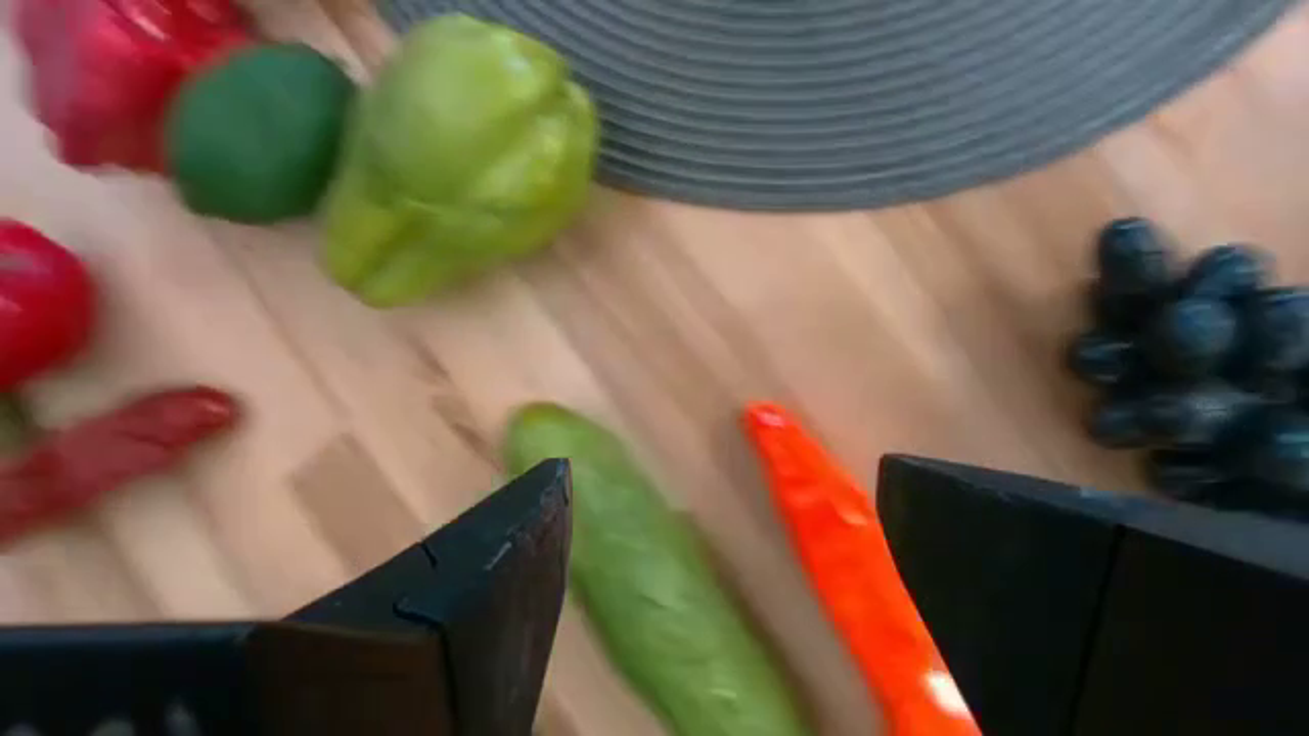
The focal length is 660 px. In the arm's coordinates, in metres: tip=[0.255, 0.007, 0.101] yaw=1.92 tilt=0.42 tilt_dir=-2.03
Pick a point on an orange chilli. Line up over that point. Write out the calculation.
Orange chilli: pixel (849, 557)
Going straight down, the gripper lands at: (800, 407)
Offset right in the image ~ 0.018 m
Offset up in the image ~ -0.039 m
Image right, in the arm's axes = (cos(yaw), sin(yaw)) = (cos(1.92), sin(1.92)) = (-0.342, 0.940)
Image up, in the arm's axes = (-sin(yaw), cos(yaw)) = (-0.940, -0.342)
Move = offset right * image right + offset up * image up = 0.018 * (-0.342, 0.940) + (-0.039) * (-0.940, -0.342) = (0.031, 0.030) m
New position = tip + move = (0.255, 0.007) + (0.031, 0.030) = (0.286, 0.037) m
Distance to move = sqrt(0.031**2 + 0.030**2) = 0.043 m
Lined up before moving (within 0.02 m)? 0.043 >= 0.02, so no
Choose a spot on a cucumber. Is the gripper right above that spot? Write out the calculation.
Cucumber: pixel (639, 579)
Going straight down, the gripper lands at: (800, 407)
Offset right in the image ~ -0.042 m
Offset up in the image ~ -0.049 m
Image right, in the arm's axes = (cos(yaw), sin(yaw)) = (cos(1.92), sin(1.92)) = (-0.342, 0.940)
Image up, in the arm's axes = (-sin(yaw), cos(yaw)) = (-0.940, -0.342)
Move = offset right * image right + offset up * image up = -0.042 * (-0.342, 0.940) + (-0.049) * (-0.940, -0.342) = (0.060, -0.023) m
New position = tip + move = (0.255, 0.007) + (0.060, -0.023) = (0.315, -0.016) m
Distance to move = sqrt(0.060**2 + (-0.023)**2) = 0.064 m
Lined up (within 0.02 m)? 0.064 >= 0.02, so no
